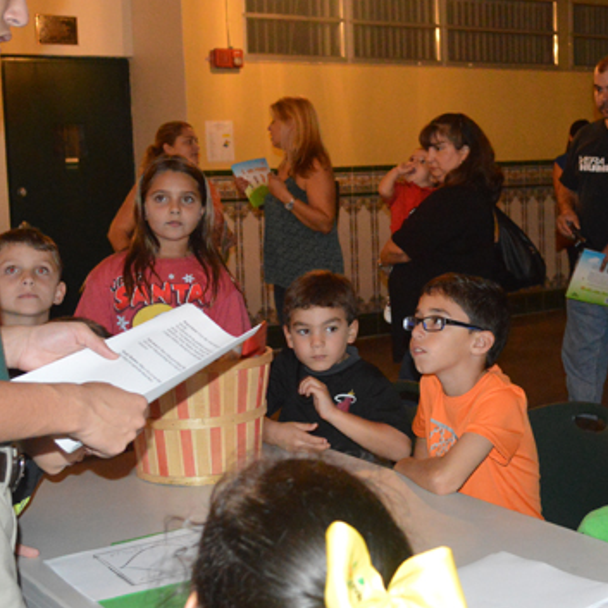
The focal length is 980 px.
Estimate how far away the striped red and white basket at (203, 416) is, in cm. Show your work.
Opposite edges: (135, 470), (267, 387)
Physical span ≈ 31.3 cm
Span in pixels = √((267 - 135)² + (470 - 387)²) = 156 px
Depth = focal length × physical span / span in pixels = 980 × 31.3 / 156 = 196.6 cm
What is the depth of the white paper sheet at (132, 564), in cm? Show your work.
Opposite edges: (47, 566), (201, 531)
Physical span ≈ 25.7 cm
Span in pixels = √((201 - 47)² + (566 - 531)²) = 158 px
Depth = focal length × physical span / span in pixels = 980 × 25.7 / 158 = 159.4 cm
